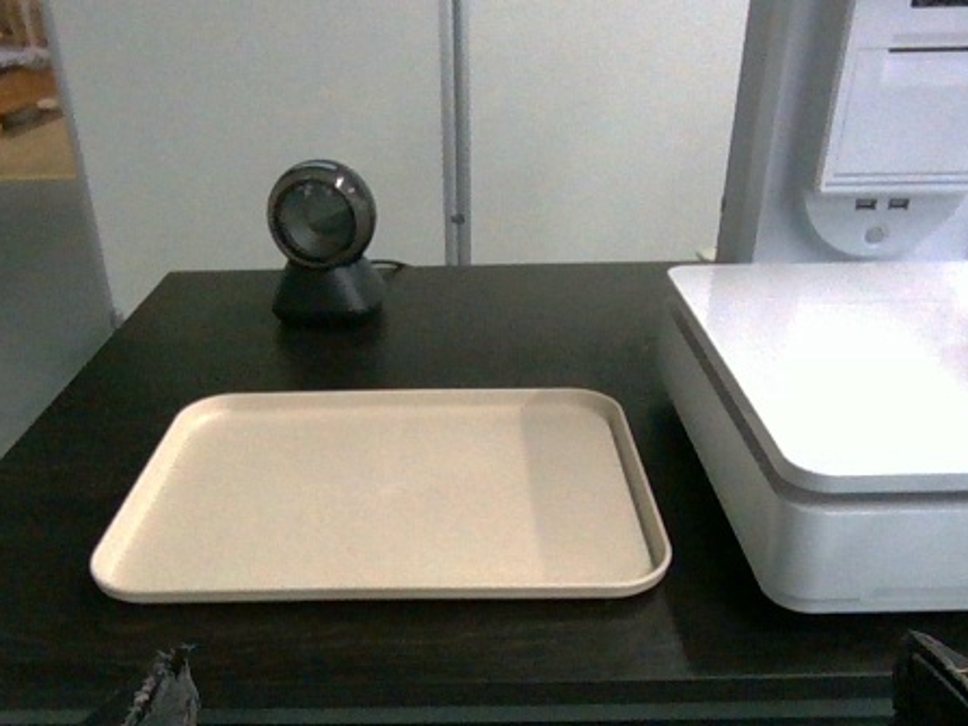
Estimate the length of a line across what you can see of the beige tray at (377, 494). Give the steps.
Actual span ≈ 30.1 cm
Edge pixels: (127, 497), (648, 492)
Apparent span = sqrt((648 - 127)^2 + (497 - 492)^2) = 521 px
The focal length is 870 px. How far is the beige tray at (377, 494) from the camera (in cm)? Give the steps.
Depth = focal length * actual span / apparent span = 870 * 30.1 / 521 = 50.3 cm
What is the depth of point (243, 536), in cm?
48.8
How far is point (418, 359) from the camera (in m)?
0.695
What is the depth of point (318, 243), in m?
0.740
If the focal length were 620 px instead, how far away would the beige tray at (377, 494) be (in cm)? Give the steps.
Depth = focal length * actual span / apparent span = 620 * 30.1 / 521 = 35.8 cm
